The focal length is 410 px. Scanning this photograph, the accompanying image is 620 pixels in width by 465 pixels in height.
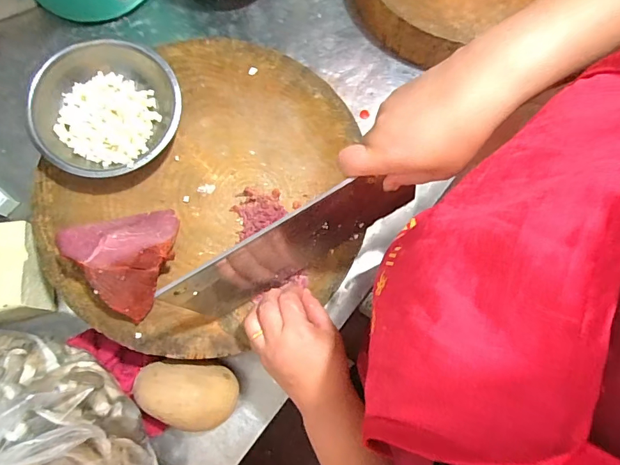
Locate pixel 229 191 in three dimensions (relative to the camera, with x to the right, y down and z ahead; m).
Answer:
(-0.095, -0.049, 0.485)

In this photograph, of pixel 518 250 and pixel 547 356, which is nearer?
pixel 547 356

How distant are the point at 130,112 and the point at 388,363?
411 mm

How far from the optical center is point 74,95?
1.580ft

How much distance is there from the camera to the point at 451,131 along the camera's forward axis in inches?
10.46

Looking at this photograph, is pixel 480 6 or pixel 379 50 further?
pixel 379 50

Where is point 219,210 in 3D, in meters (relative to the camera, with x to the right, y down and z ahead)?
(-0.105, -0.026, 0.479)

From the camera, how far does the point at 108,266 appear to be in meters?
0.396

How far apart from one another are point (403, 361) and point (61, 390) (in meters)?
0.334

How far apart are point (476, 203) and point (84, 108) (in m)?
0.443

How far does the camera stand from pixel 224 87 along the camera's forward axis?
513 mm

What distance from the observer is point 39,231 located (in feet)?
1.512

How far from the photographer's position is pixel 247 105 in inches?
20.05

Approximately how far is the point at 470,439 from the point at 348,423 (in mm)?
192

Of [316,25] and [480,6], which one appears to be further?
[316,25]

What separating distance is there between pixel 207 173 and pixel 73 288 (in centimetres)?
19.2

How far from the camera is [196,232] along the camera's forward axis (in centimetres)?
47.4

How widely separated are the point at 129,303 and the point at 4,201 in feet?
0.951

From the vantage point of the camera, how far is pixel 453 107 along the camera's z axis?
26.3 centimetres

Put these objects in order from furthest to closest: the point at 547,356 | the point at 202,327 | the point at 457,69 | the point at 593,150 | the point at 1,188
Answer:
the point at 1,188, the point at 202,327, the point at 457,69, the point at 593,150, the point at 547,356

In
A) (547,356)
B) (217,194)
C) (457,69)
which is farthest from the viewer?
(217,194)

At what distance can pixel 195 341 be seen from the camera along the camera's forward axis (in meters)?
0.436

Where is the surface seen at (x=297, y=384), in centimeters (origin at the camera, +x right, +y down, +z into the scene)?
(-1.1, 13.8, 37.4)
